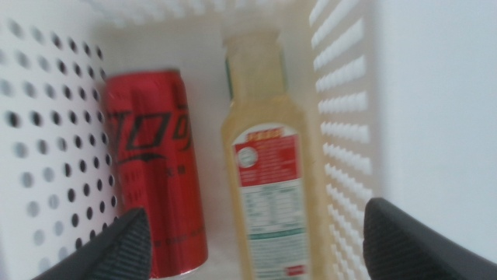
**what's the forward distance to the printed label at 272,171 from the fingertips along the gripper's pointing direction**
I'd say 8.8 centimeters.

**Quick sanity check: is the slim red soda can at 159,166 closer than 30 centimeters to the end effector tips? (Y/N)**
Y

**gripper axis vs the printed label at 272,171: inside 4.4 centimeters? (Y/N)**
Y

